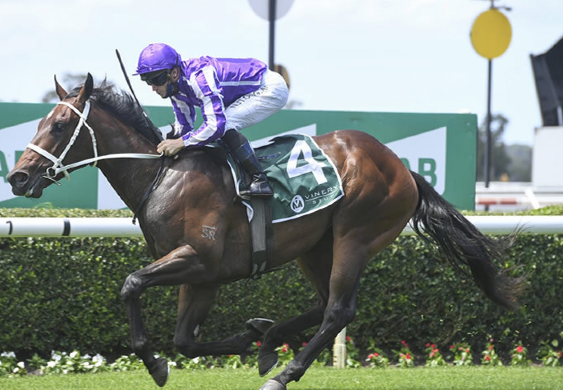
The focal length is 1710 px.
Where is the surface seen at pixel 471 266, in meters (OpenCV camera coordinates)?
(1.18, 0.44, 10.65)

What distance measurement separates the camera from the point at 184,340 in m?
9.21

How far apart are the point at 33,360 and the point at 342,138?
271 centimetres

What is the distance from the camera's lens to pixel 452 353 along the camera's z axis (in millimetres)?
12535

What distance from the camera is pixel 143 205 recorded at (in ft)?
30.0

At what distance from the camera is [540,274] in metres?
12.4

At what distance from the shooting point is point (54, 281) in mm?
11317

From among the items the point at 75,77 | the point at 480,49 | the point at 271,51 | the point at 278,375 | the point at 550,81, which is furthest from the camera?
the point at 75,77

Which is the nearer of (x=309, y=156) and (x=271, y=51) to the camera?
(x=309, y=156)

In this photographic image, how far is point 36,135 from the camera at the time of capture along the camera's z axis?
888 cm

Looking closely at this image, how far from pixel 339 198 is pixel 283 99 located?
0.66 m

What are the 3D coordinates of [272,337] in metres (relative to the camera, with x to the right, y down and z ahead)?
(-0.05, 0.84, 10.06)

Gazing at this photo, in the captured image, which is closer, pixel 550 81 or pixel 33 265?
pixel 33 265

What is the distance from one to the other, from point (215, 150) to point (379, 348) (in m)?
3.35

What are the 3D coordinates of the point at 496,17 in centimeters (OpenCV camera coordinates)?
(270, -224, 2156)

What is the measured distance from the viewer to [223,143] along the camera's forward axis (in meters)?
9.51

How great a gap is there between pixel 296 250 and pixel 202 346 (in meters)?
0.78

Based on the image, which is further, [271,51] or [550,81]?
[550,81]

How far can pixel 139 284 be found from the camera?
342 inches

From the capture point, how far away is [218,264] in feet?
29.7

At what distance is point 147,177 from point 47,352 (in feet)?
9.09

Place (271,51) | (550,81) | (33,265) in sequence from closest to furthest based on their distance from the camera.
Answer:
(33,265) < (271,51) < (550,81)

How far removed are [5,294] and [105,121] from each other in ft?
7.43
